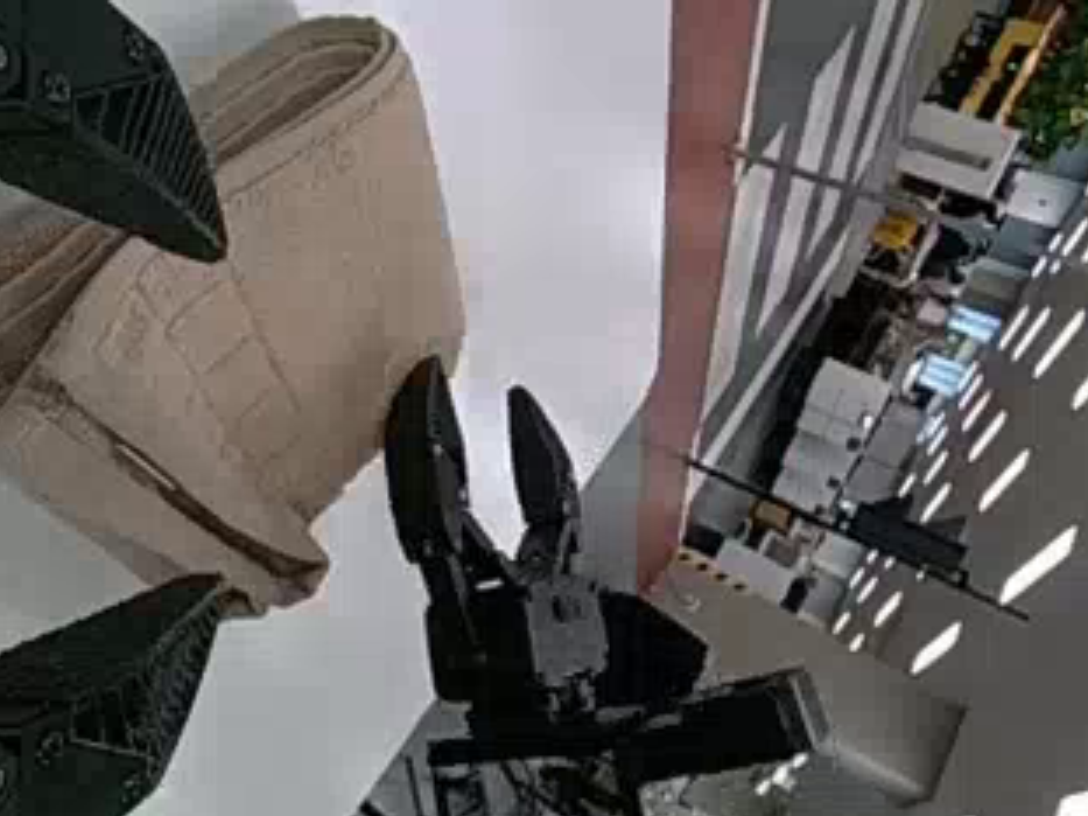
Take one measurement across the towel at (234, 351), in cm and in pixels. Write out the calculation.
Actual span ≈ 18.7 cm
Opposite edges: (26, 489), (441, 215)
Apparent span = √((441 - 26)² + (489 - 215)²) = 497 px
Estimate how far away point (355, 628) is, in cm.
53.4
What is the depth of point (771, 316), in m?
5.479
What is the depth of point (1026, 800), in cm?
370.8
